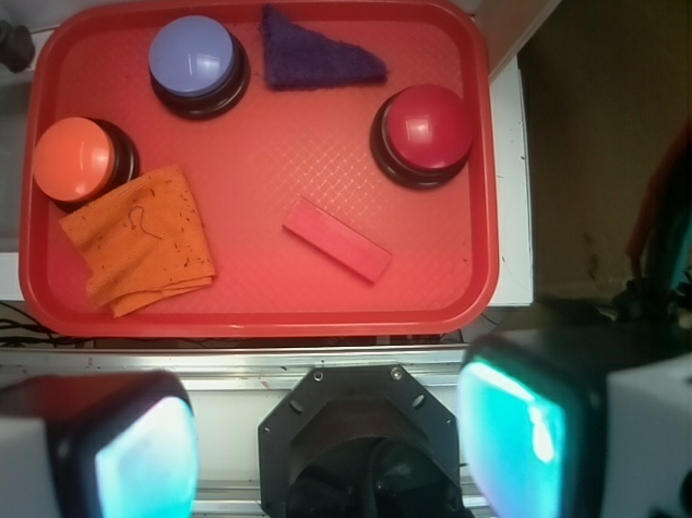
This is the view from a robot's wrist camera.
- What depth would a depth sensor at the camera report for the folded dark blue cloth seen at [312, 53]?
- 29.5 centimeters.
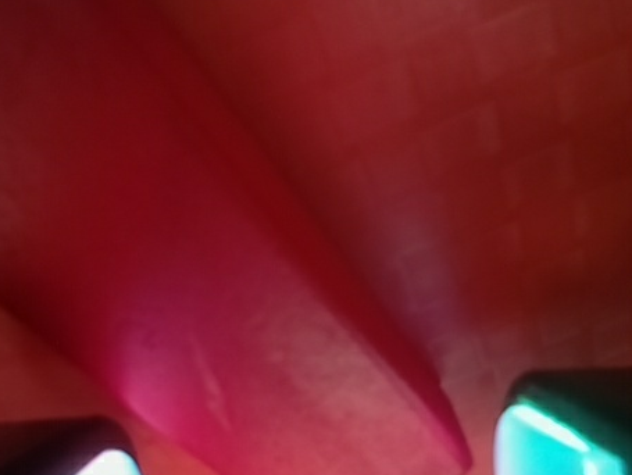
- What depth would a depth sensor at the camera report for the block seen at [240, 343]?
- 4.7 centimeters.
